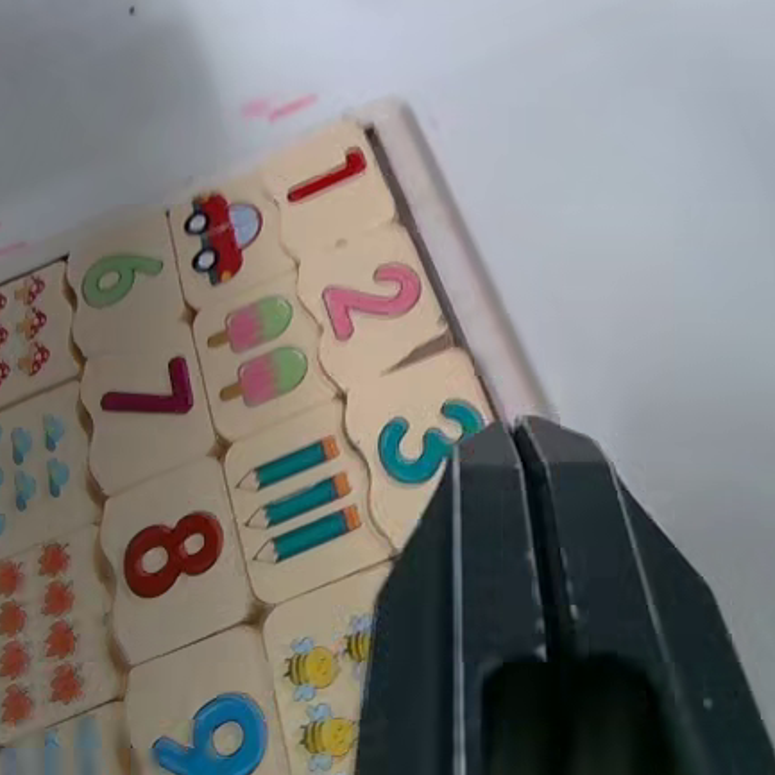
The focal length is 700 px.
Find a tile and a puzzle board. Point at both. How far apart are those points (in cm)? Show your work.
Tile: pixel (296, 476), depth ≈ 14.0 cm
Puzzle board: pixel (217, 394), depth ≈ 15.1 cm
Difference in the image plane ≈ 2.6 cm
Depth difference = 15.1 − 14.0 = 1.1 cm
Straight-line distance = √(difference in the image plane² + depth difference²) = √(2.6² + 1.1²) = 2.8 cm
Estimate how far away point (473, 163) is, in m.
0.165
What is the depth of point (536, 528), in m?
0.073
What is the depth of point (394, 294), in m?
0.153
